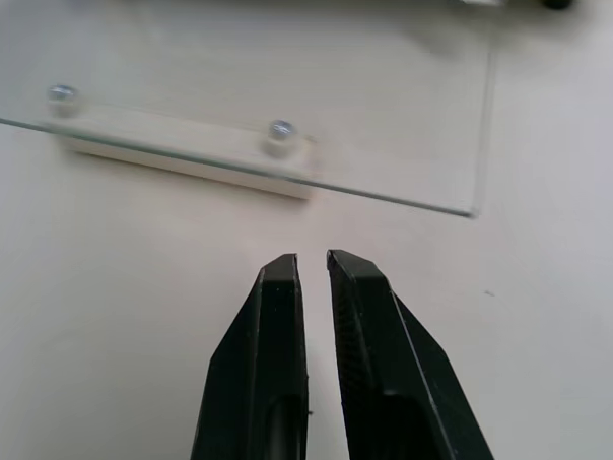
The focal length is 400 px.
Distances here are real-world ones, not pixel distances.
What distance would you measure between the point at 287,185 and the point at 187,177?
0.143 ft

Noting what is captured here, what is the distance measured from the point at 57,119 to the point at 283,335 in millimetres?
148

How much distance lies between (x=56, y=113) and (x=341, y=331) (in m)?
0.148

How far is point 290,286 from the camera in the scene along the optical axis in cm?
7.5

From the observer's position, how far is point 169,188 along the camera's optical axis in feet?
0.523

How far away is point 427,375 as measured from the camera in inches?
2.46

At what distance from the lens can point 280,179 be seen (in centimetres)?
14.6

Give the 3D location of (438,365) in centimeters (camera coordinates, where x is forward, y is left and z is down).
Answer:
(6.5, -2.1, 2.2)

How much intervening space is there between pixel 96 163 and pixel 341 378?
0.141 meters

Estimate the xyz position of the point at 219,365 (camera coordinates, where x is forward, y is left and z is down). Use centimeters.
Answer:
(6.4, 1.4, 2.2)

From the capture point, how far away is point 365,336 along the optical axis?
0.215 ft

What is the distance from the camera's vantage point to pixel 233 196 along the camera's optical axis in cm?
15.5

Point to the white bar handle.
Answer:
[179,150]

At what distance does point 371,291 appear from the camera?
7.3 centimetres

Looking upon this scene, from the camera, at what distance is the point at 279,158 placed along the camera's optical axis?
0.144m
